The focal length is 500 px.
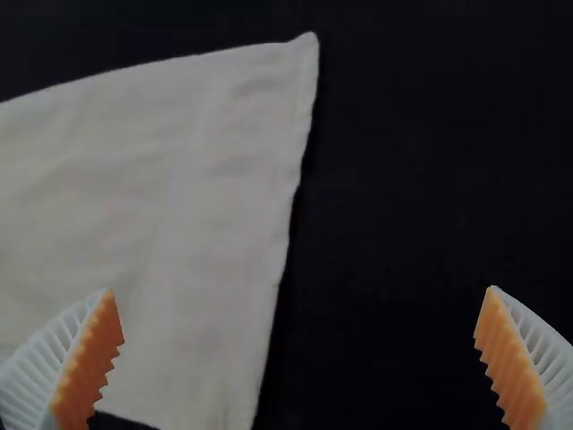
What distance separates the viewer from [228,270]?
26.8 centimetres

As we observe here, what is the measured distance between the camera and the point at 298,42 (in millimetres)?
353

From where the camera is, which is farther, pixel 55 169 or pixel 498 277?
pixel 55 169

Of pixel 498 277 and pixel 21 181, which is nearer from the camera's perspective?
pixel 498 277

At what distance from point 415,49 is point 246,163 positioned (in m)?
0.146

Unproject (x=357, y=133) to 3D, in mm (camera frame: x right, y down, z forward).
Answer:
(39, -57, 296)

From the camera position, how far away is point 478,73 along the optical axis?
29.7 centimetres

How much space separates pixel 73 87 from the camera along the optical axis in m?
0.408

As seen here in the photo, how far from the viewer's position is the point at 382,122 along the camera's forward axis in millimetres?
295

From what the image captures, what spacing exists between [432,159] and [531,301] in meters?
0.102

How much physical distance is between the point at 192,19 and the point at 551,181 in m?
0.340

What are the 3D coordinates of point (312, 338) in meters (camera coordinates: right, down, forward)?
(0.010, 0.055, 0.238)

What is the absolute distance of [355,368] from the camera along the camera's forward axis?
0.225 m

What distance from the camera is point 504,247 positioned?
23.4 centimetres

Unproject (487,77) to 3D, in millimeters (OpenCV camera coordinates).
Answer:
(130, -99, 293)

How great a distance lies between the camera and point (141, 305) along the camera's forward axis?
10.69 inches

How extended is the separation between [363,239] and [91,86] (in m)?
0.297

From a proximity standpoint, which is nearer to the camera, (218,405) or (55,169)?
(218,405)

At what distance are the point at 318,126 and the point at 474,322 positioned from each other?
15.6 cm

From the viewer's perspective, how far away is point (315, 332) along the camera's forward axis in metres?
0.239

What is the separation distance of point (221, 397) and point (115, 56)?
337mm
